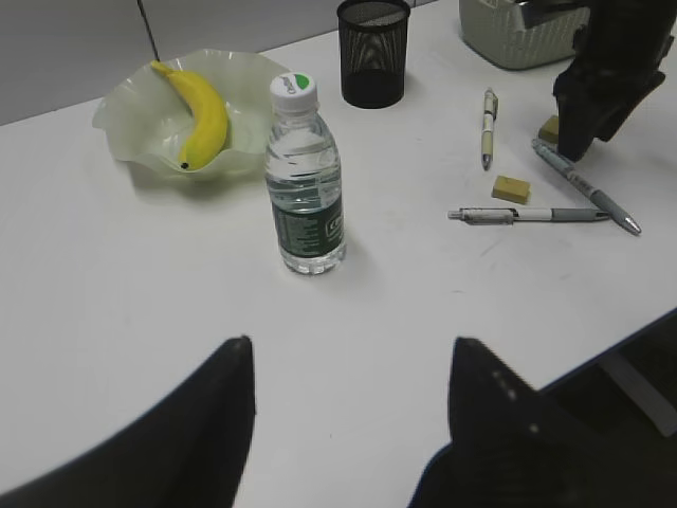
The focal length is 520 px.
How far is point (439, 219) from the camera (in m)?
0.491
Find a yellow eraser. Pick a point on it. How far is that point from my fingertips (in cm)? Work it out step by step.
Where the fingertips would meet: pixel (350, 388), depth: about 12.0 cm
Yellow eraser: pixel (511, 189), depth: about 49.8 cm
Ahead = object depth - fingertip depth = 49.8 - 12.0 = 37.8 cm
Right of the fingertips: about 16.2 cm
Down from the fingertips: about -7.8 cm
Total distance = sqrt(ahead^2 + right^2 + down^2) = sqrt(37.8^2 + 16.2^2 + (-7.8)^2) = 41.9 cm
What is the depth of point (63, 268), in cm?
47.2
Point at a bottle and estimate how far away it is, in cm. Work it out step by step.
Position in the image: (302, 153)
Opposite edges: (265, 176), (339, 171)
Span in the image = sqrt((339 - 265)^2 + (176 - 171)^2) = 74 px
Real span: about 5.5 cm
Distance = focal length * real span / span in the image = 520 * 5.5 / 74 = 38.6 cm
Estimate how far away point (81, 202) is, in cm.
53.0
